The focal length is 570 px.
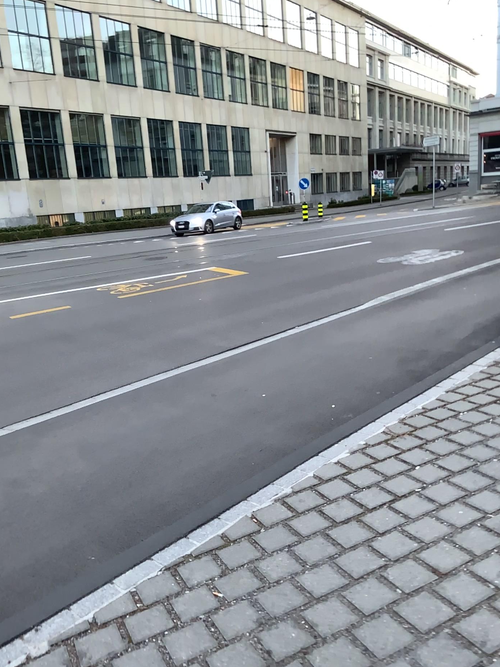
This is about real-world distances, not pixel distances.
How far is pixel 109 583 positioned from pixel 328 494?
3.94ft

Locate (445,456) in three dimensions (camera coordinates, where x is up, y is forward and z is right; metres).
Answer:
(-0.71, 3.32, 1.13)

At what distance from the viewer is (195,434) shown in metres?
4.09

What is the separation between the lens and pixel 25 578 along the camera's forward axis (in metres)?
2.66

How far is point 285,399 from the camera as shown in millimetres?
4571

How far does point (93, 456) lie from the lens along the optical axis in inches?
154

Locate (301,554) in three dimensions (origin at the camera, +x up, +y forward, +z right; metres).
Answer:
(-0.99, 2.60, 0.23)

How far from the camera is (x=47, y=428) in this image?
4.58 metres

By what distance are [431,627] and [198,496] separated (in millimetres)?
1494

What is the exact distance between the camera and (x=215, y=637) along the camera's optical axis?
7.09ft

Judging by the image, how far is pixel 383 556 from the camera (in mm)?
2497

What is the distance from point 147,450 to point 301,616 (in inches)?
76.5

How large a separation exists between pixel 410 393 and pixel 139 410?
85.3 inches

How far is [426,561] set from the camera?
2.41 m

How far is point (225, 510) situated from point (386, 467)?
96 cm

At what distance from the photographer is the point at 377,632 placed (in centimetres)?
208

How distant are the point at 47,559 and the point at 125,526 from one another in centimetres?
40

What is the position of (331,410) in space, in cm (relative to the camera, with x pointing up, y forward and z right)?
(-57, 427, 61)
